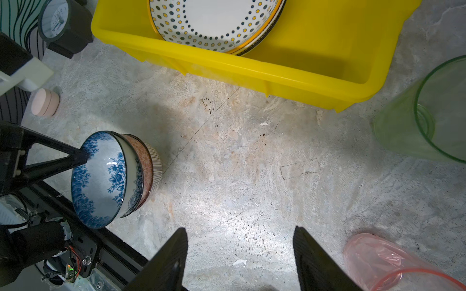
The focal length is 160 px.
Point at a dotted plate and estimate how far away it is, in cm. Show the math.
Position in the image: (214, 20)
Edges: (153, 27), (272, 27)
Size in the image = 272 - 153 = 119 px
Physical size ≈ 17.2 cm
Distance from the camera = focal length * physical size / size in the image = 160 * 17.2 / 119 = 23.1 cm
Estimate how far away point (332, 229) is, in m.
0.23
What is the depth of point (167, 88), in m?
0.31
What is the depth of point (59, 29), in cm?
34.6
